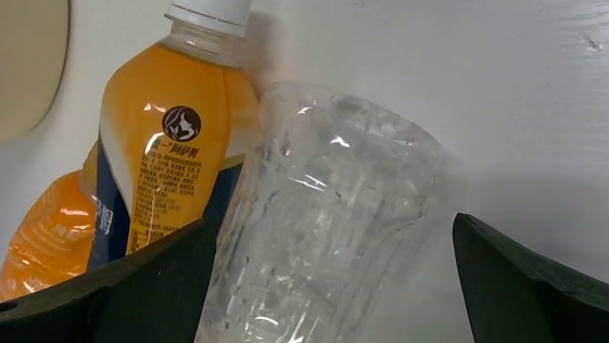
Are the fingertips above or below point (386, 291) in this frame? above
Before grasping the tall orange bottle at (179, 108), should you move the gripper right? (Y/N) N
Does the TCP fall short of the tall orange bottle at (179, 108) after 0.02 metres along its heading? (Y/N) Y
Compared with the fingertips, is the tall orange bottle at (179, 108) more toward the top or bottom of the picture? top
